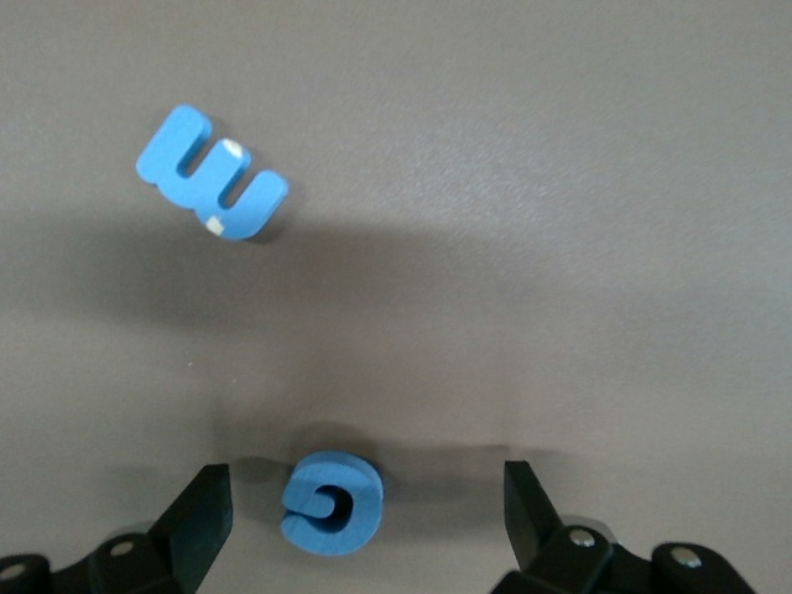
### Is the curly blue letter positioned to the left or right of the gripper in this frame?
left

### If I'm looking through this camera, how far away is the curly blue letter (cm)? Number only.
14.7

